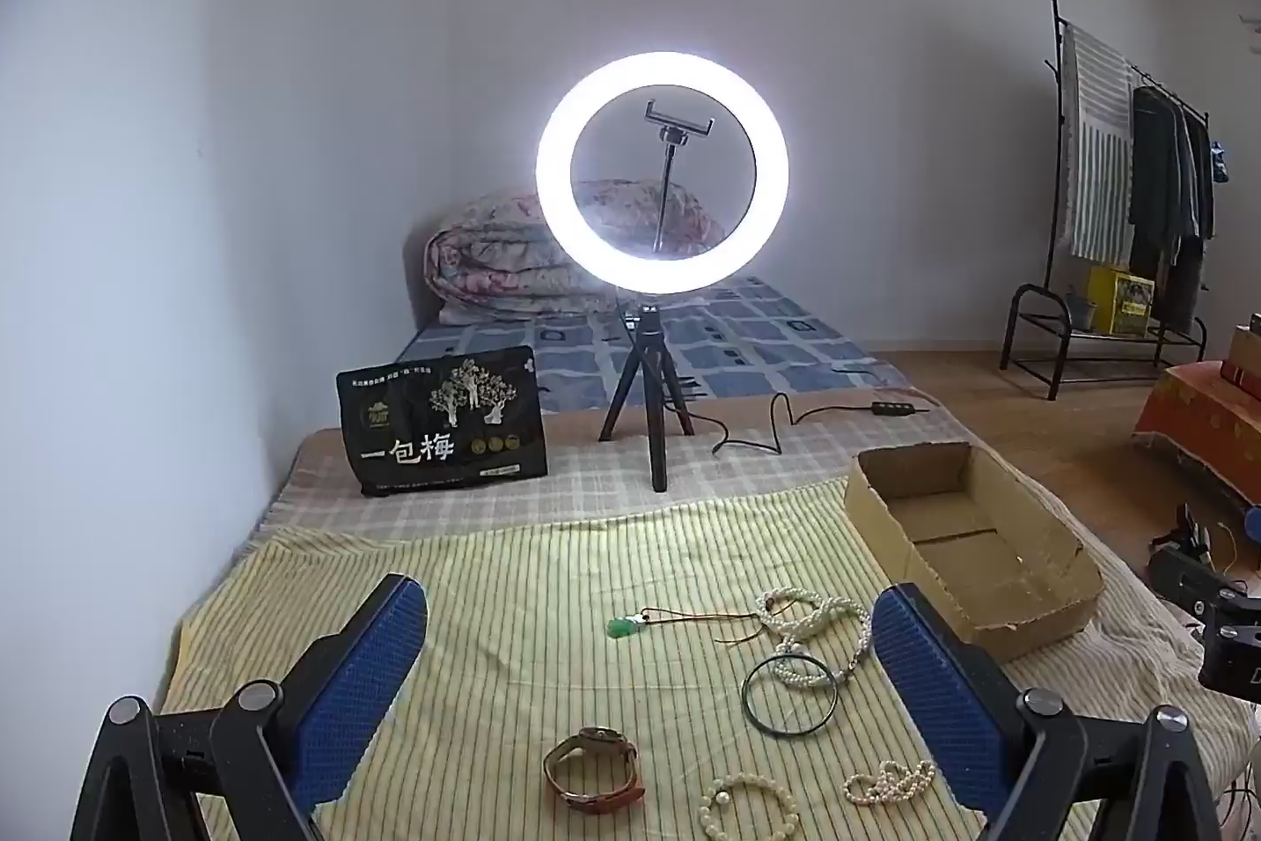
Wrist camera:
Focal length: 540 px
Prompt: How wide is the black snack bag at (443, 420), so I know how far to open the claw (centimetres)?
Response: 14.6 cm

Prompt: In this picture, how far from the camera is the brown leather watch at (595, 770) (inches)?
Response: 11.8 in

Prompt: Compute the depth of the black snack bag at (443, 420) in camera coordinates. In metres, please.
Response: 0.582 m

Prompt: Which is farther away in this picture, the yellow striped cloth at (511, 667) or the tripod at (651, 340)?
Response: the tripod

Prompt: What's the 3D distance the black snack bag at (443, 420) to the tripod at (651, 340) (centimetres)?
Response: 25.3 cm

